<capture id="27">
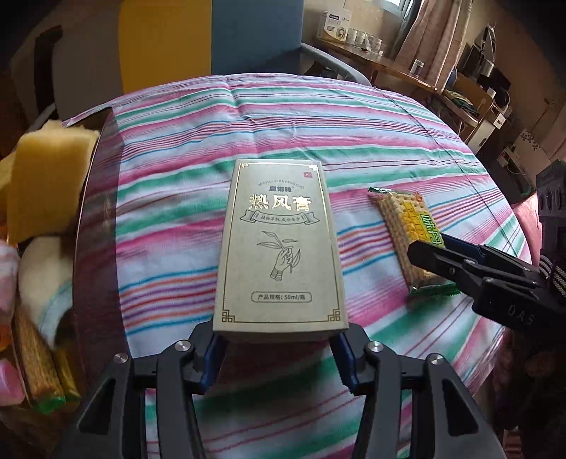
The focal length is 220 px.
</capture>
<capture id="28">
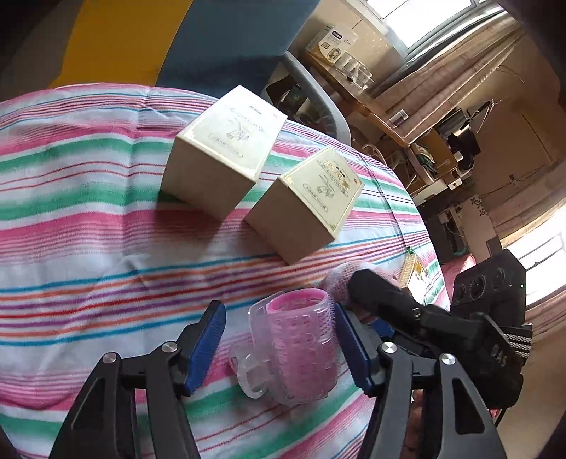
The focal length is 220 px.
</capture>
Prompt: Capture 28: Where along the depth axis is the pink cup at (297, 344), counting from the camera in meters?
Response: That's 0.097 m.

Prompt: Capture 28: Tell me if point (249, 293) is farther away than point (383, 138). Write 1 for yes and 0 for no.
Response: 0

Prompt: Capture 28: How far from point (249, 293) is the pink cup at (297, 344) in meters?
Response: Best guess: 0.052 m.

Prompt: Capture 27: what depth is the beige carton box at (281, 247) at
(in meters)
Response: That's 0.092 m.

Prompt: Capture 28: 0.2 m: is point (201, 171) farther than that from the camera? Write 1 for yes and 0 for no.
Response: 0

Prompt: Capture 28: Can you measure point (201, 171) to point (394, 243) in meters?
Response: It's about 0.284 m.

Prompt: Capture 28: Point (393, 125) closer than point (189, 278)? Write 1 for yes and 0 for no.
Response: 0

